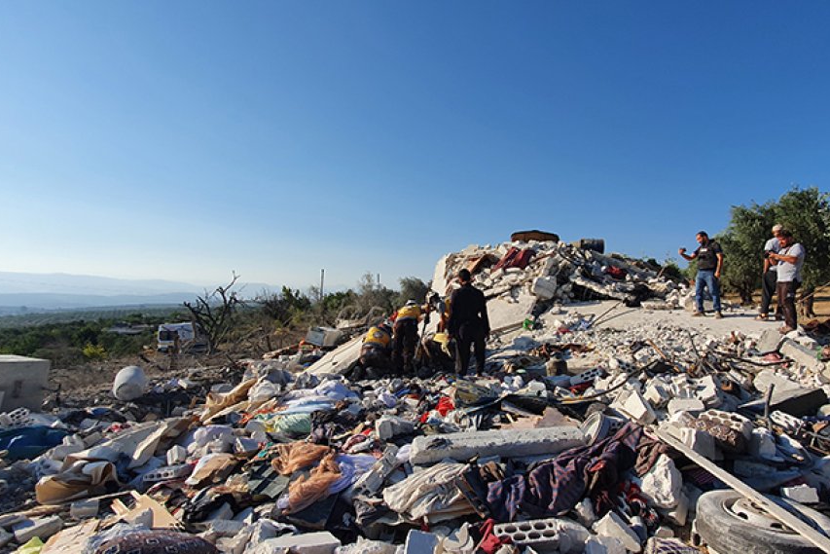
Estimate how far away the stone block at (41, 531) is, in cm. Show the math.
Edges: (13, 532), (63, 524)
Actual size ≈ 39.2 cm
Size in the image = sqrt((63 - 13)^2 + (532 - 524)^2) = 51 px
Focal length ≈ 460 px
Distance from the camera = focal length * actual size / size in the image = 460 * 39.2 / 51 = 353.6 cm
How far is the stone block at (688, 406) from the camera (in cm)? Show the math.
Edges: (666, 407), (704, 404)
Actual size ≈ 34.6 cm
Size in the image = sqrt((704 - 666)^2 + (407 - 404)^2) = 38 px
Distance from the camera = focal length * actual size / size in the image = 460 * 34.6 / 38 = 418.8 cm
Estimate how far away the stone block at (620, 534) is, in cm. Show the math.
Edges: (593, 524), (642, 549)
Actual size ≈ 33.8 cm
Size in the image = sqrt((642 - 593)^2 + (549 - 524)^2) = 55 px
Distance from the camera = focal length * actual size / size in the image = 460 * 33.8 / 55 = 282.7 cm
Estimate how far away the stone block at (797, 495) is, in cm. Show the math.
Edges: (782, 496), (818, 493)
Actual size ≈ 23.4 cm
Size in the image = sqrt((818 - 782)^2 + (496 - 493)^2) = 36 px
Distance from the camera = focal length * actual size / size in the image = 460 * 23.4 / 36 = 299.0 cm
